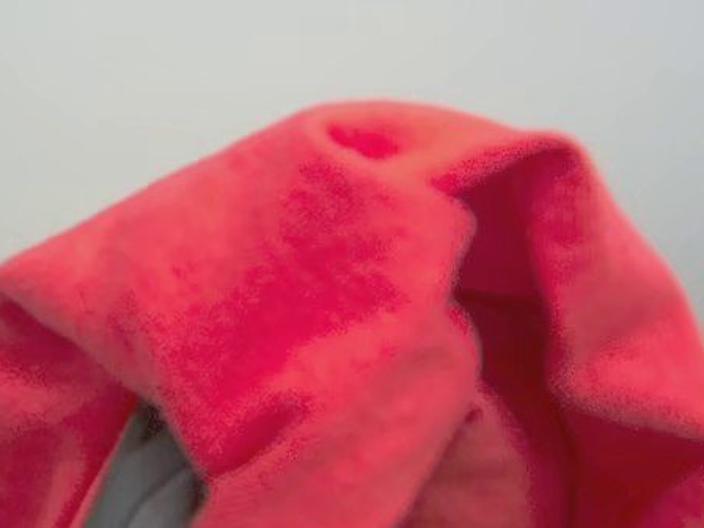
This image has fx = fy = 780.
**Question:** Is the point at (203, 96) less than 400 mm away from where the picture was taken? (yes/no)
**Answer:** no

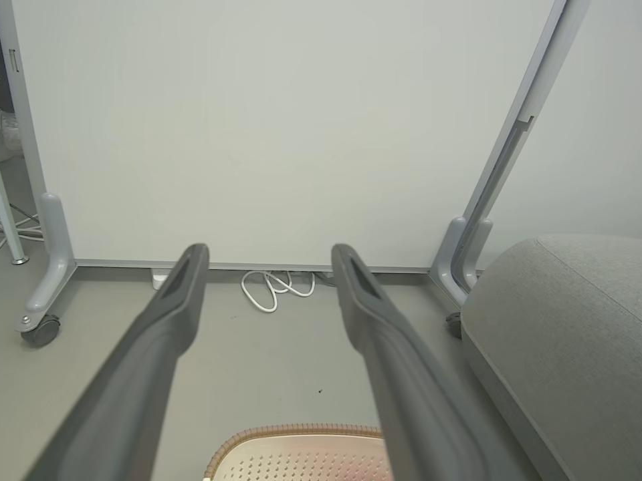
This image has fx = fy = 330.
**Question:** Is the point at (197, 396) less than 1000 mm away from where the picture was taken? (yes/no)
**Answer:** yes

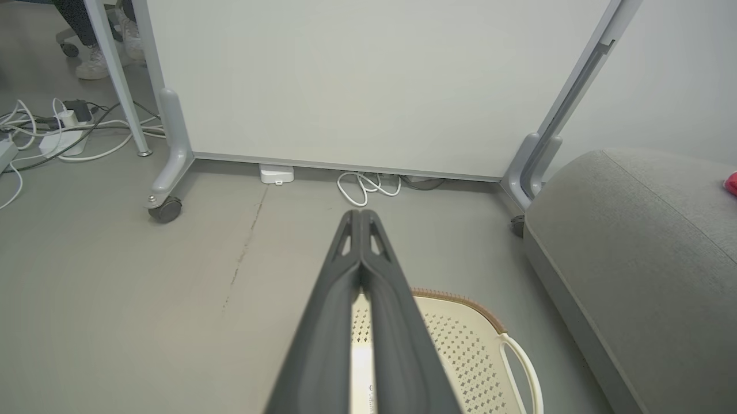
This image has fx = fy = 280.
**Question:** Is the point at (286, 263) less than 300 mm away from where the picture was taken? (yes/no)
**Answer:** no

